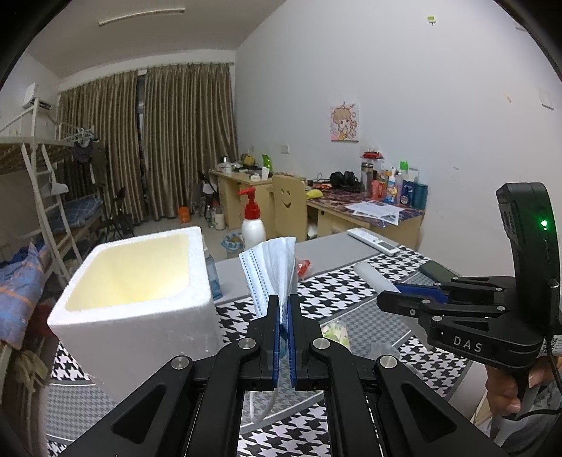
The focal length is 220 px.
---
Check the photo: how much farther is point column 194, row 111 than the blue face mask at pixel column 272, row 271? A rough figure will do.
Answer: 2.8 metres.
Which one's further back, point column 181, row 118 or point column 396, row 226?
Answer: Point column 181, row 118.
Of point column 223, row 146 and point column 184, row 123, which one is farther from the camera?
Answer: Point column 223, row 146.
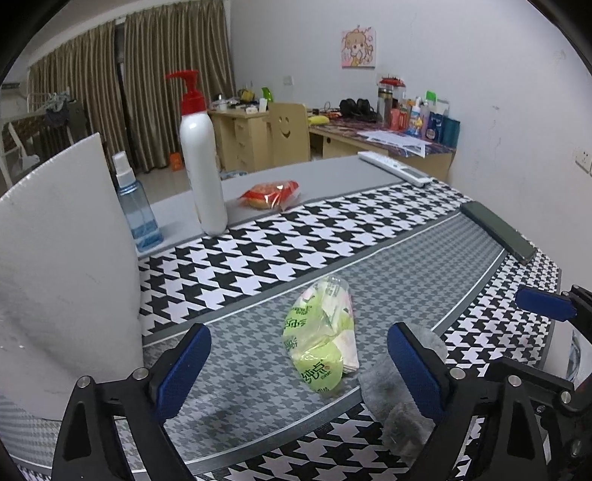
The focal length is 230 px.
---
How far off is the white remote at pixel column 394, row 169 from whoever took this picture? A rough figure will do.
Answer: 0.4 metres.
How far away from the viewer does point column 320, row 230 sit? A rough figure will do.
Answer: 0.3 metres.
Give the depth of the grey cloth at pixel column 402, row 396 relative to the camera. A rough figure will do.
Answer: 0.1 metres.
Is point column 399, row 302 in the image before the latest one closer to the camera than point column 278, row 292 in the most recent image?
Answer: Yes.
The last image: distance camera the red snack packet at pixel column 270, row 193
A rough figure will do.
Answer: 0.3 metres.
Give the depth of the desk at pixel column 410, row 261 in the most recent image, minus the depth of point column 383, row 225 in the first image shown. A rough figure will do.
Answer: -0.6 metres.
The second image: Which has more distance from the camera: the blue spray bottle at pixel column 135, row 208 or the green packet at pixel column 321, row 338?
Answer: The blue spray bottle.
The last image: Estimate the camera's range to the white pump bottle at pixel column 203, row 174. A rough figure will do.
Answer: 0.2 metres.
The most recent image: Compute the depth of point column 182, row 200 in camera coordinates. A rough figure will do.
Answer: 0.4 metres.
